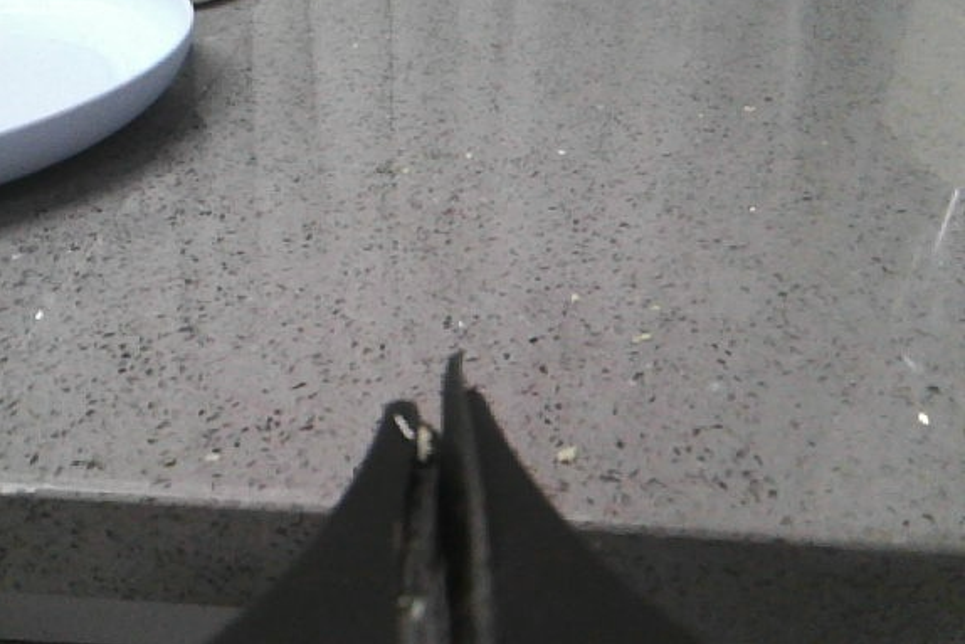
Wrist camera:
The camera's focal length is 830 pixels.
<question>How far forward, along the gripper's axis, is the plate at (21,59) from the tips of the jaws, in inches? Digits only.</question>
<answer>11.1</answer>
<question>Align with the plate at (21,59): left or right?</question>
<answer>left</answer>
